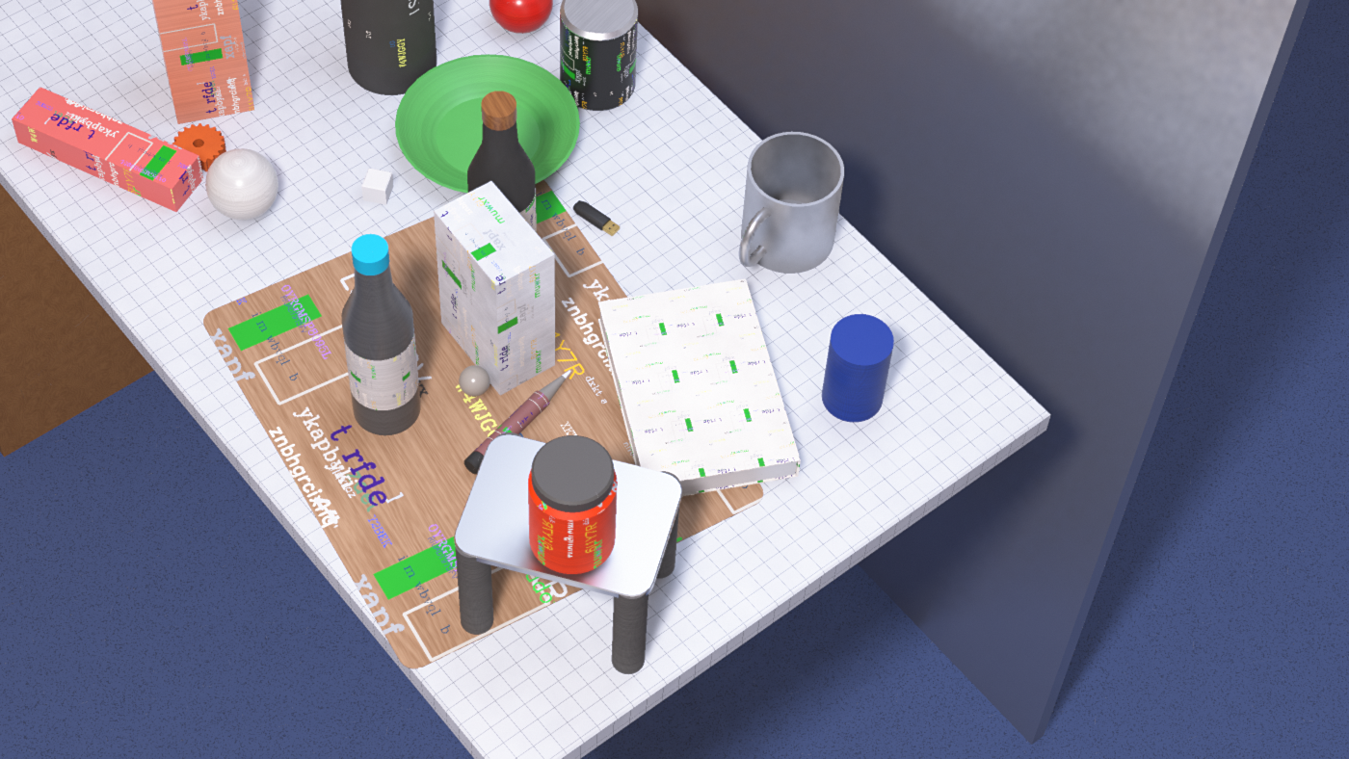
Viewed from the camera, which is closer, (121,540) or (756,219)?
(756,219)

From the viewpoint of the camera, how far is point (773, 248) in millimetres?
2237

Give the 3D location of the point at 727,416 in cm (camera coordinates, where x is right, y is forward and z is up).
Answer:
(4.7, 213.4, -3.3)

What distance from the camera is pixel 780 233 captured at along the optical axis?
2215 mm

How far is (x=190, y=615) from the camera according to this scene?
2987mm

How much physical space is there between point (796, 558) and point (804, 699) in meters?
0.898

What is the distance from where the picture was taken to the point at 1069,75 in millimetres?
2159

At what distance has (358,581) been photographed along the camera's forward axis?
205.7cm

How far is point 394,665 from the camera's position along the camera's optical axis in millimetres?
2958

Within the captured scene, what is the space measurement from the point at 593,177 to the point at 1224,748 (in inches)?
45.60

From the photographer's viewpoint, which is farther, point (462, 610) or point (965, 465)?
point (965, 465)

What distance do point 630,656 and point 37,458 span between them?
136.8 cm

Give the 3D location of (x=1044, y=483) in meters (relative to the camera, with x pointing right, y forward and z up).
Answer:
(0.393, 2.573, -0.110)

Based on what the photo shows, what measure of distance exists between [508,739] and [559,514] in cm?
23.6

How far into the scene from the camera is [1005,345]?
8.172 feet

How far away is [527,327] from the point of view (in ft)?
6.939

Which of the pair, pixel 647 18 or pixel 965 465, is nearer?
pixel 965 465

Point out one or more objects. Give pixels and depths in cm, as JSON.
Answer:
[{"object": "book", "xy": [699, 387], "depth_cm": 215.1}, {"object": "block", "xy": [377, 186], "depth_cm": 227.3}]
